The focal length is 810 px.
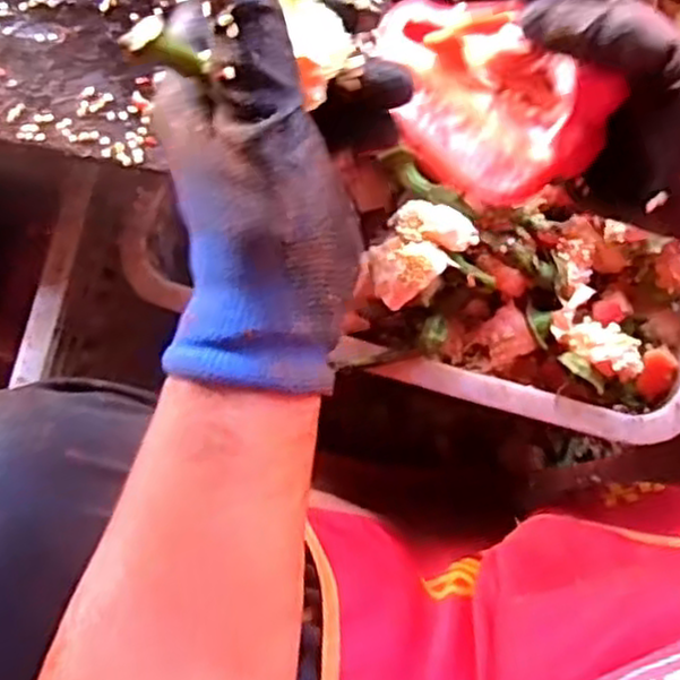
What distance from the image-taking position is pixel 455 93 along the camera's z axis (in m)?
0.347

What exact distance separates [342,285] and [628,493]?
0.963 ft

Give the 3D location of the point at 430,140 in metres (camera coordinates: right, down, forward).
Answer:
(0.039, -0.086, 0.338)

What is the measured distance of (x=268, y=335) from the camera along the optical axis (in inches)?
11.34

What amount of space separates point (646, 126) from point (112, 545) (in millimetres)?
247

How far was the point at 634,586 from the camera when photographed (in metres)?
0.374

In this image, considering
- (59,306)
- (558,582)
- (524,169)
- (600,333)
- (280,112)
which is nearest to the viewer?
(280,112)

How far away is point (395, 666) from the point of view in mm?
390

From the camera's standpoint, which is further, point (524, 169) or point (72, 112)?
point (72, 112)

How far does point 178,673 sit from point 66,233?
28.9cm

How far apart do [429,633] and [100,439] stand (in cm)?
18.0

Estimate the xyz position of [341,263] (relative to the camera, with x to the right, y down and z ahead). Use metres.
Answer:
(0.001, -0.030, 0.307)

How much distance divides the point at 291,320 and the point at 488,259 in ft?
0.667

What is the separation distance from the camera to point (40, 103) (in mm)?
437

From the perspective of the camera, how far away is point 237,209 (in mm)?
275

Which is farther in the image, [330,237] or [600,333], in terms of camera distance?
[600,333]

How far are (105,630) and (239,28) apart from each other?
0.647ft

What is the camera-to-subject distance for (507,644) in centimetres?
38.4

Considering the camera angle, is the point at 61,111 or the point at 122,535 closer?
the point at 122,535

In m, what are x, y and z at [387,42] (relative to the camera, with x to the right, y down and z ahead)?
(0.022, -0.139, 0.360)

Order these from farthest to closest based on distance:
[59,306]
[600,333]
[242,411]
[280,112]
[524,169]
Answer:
1. [59,306]
2. [600,333]
3. [524,169]
4. [242,411]
5. [280,112]

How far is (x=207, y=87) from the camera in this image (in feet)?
0.913

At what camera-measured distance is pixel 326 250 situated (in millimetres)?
294
